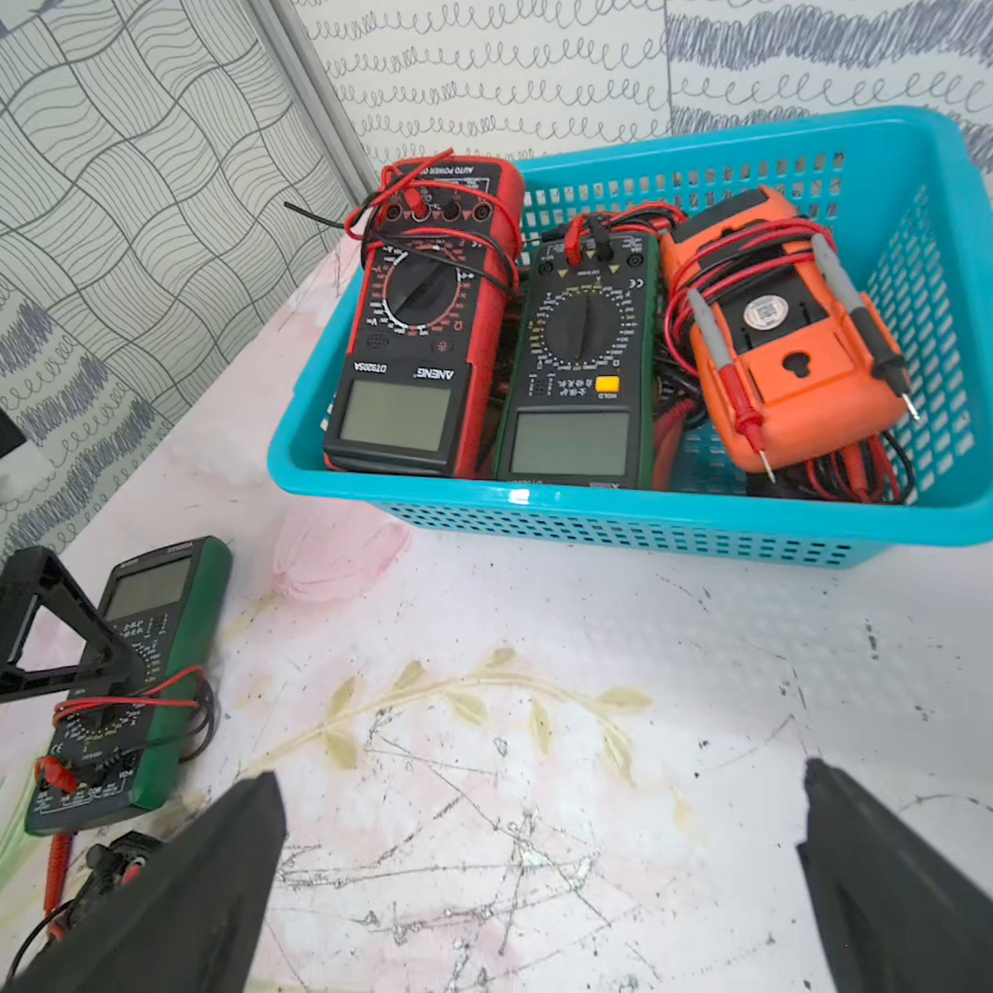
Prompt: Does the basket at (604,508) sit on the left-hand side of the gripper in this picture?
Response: no

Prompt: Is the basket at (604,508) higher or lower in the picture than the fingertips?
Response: higher

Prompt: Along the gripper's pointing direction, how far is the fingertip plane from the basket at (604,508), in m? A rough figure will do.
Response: approx. 0.14 metres

